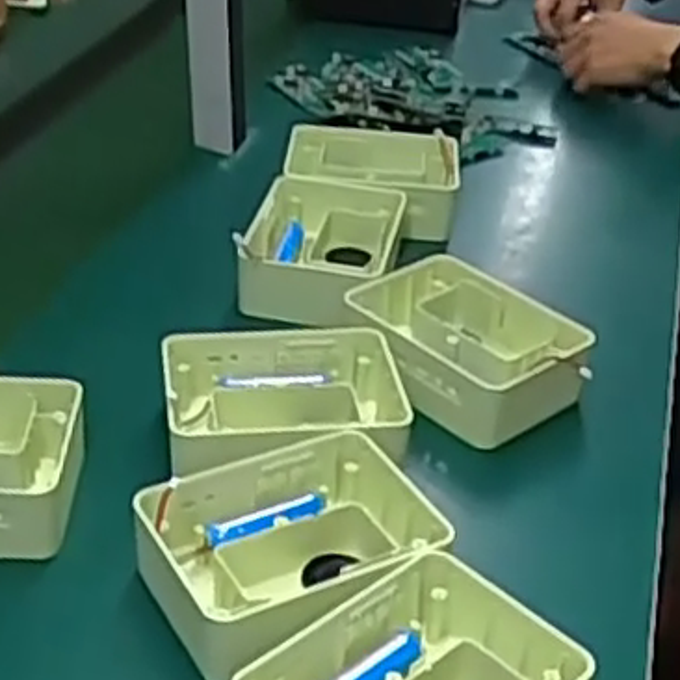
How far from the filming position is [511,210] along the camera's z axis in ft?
3.42

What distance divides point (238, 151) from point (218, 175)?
40mm

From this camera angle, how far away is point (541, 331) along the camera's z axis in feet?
2.72

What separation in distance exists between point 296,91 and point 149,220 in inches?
10.50

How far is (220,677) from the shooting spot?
569 mm

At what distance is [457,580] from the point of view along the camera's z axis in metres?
0.59

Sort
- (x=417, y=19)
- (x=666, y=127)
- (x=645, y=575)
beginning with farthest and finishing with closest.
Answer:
(x=417, y=19) > (x=666, y=127) > (x=645, y=575)

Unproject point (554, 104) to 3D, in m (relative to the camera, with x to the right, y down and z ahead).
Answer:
(0.225, -0.246, 1.268)

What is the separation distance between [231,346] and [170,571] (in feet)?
0.68

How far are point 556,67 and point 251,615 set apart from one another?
924 millimetres

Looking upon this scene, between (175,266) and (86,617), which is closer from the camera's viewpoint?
(86,617)

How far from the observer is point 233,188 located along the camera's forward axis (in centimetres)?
103.8

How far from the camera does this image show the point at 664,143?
1227 mm

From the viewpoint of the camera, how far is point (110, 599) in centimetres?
63.2

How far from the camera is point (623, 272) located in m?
1.00

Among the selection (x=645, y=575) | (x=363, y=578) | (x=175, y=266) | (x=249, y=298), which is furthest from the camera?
(x=175, y=266)

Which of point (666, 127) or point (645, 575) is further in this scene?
point (666, 127)

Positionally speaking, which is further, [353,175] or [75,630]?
[353,175]

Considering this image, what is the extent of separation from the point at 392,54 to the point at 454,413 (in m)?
0.66

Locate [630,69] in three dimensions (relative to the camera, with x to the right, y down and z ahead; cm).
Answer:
(28.7, -26.7, 120.1)

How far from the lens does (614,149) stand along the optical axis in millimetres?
1202

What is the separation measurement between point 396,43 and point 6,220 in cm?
50.3

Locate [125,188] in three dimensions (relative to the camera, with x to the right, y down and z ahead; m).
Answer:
(-0.198, -0.140, 1.101)
